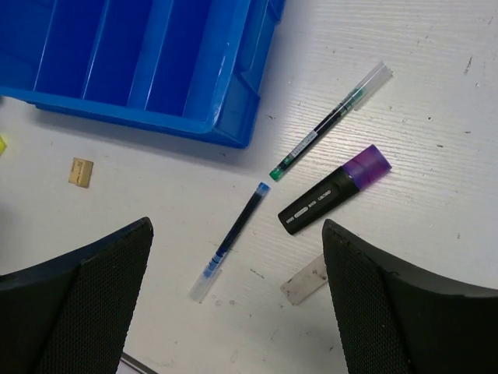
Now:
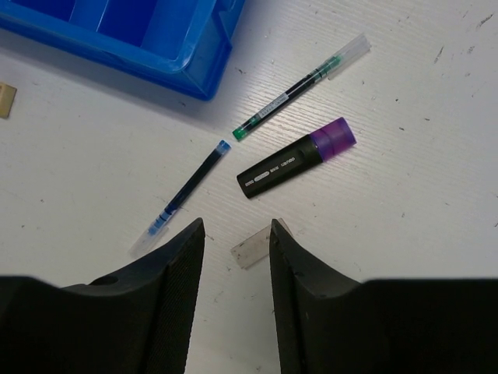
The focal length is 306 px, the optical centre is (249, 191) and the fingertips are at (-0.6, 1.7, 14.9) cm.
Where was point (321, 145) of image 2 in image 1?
[355, 174]
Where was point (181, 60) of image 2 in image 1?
[211, 120]
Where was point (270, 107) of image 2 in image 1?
[301, 145]
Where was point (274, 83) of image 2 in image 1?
[303, 123]
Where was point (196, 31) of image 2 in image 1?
[220, 94]
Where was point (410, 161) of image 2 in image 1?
[456, 178]
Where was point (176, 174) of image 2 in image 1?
[223, 218]
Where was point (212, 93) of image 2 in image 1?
[247, 141]
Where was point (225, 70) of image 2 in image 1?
[256, 119]
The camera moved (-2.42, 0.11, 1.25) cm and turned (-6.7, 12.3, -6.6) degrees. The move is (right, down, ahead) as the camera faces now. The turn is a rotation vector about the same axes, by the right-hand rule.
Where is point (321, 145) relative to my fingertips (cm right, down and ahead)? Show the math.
Match in image 1: (355, 174)
Lens distortion: small
Without the rotation = (355, 174) rotated by (6.7, -12.3, 6.6) degrees = (290, 148)
Shift in x = 290 − 321 = -31 px
Pixels from centre = 290 − 249 = 41 px
Depth = (focal length × move right − pixels from centre × move ahead) ÷ shift = (306 × (-2.42) − 41 × 1.25) ÷ (-31) = (-740.52 − 51.25) ÷ (-31) = -791.77 ÷ (-31) = 25.5 cm
Right of the camera = (x − centre x) × depth ÷ focal length = (321 − 249) × 25.5 ÷ 306 = 6.0 cm
Down from the camera = (y − centre y) × depth ÷ focal length = (145 − 191) × 25.5 ÷ 306 = -3.8 cm
Offset = (right, down, depth) − fingertips = (6.0, -3.8, 25.5) − (-0.6, 1.7, 14.9) = (6.6, -5.5, 10.6) cm
Between the fingers? no
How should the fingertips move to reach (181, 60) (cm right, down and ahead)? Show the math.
Match in image 1: (211, 120)
Lens distortion: small
Without the rotation = (211, 120) rotated by (6.7, -12.3, 6.6) degrees = (150, 68)
Shift in x = 150 − 181 = -31 px
Pixels from centre = 150 − 249 = -99 px
Depth = (focal length × move right − pixels from centre × move ahead) ÷ shift = (306 × (-2.42) − (-99) × 1.25) ÷ (-31) = (-740.52 − (-123.75)) ÷ (-31) = -616.77 ÷ (-31) = 19.9 cm
Right of the camera = (x − centre x) × depth ÷ focal length = (181 − 249) × 19.9 ÷ 306 = -4.4 cm
Down from the camera = (y − centre y) × depth ÷ focal length = (60 − 191) × 19.9 ÷ 306 = -8.5 cm
Offset = (right, down, depth) − fingertips = (-4.4, -8.5, 19.9) − (-0.6, 1.7, 14.9) = (-3.8, -10.2, 5.0) cm
Between the fingers? no
